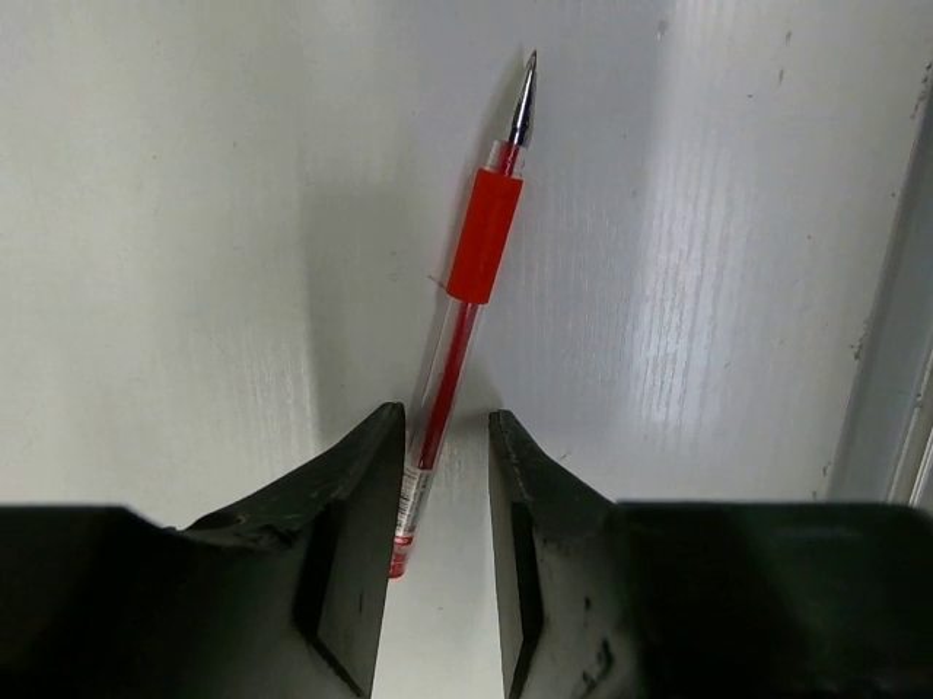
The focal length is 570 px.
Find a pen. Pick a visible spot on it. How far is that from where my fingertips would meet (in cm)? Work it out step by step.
Where the fingertips would meet: at (443, 418), depth ≈ 14.9 cm
Pen: at (497, 185), depth ≈ 12.6 cm
Ahead = object depth - fingertip depth = 12.6 - 14.9 = -2.3 cm
Right of the fingertips ≈ 1.3 cm
Down from the fingertips ≈ -5.4 cm
Distance = √(ahead² + right² + down²) = √((-2.3)² + 1.3² + (-5.4)²) = 6.0 cm
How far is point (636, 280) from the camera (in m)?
0.140
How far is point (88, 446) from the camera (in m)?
0.153
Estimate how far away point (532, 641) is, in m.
0.062
